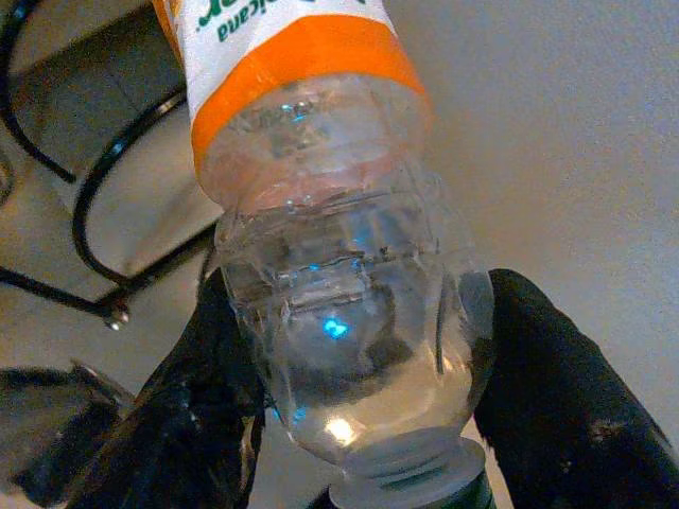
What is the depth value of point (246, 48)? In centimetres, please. 7.8 centimetres
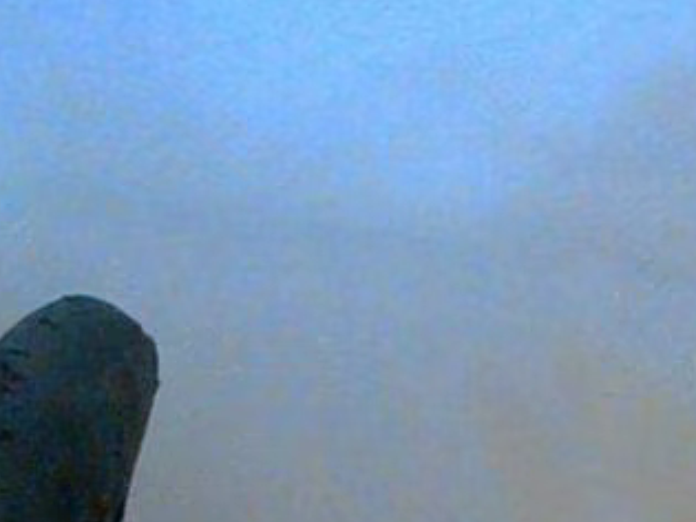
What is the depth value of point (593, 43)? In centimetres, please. 19.7 centimetres
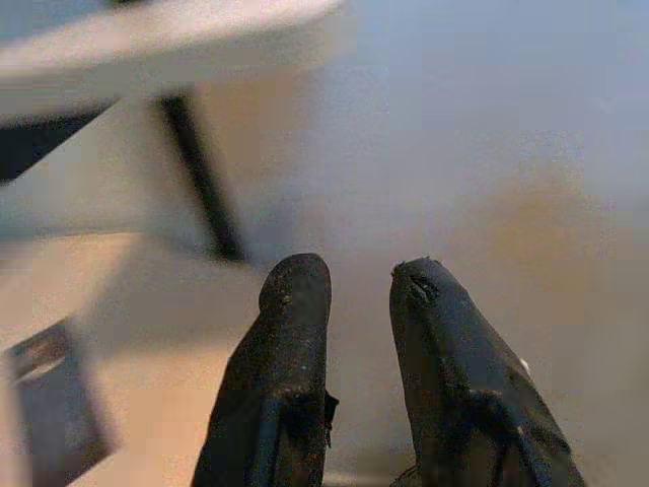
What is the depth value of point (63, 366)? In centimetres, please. 28.4 centimetres
